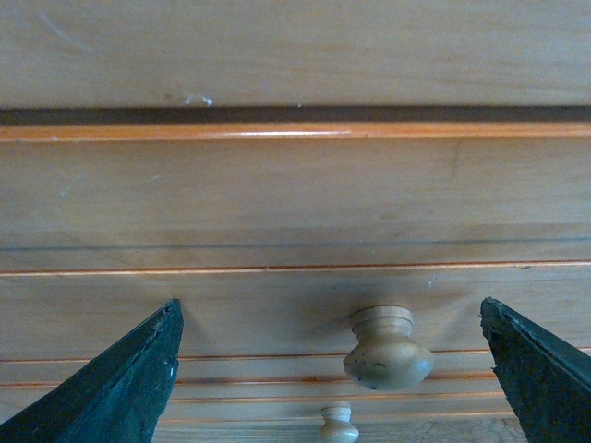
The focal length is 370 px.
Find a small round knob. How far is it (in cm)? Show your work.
Position in the image: (386, 362)
Edges: (388, 306), (388, 389)
Size in pixels = 389 - 306 = 83 px
True size ≈ 2.2 cm
Depth = focal length · true size / size in pixels = 370 · 2.2 / 83 = 9.8 cm
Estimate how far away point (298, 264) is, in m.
0.086
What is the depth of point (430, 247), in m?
0.082
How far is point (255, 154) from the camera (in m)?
0.060
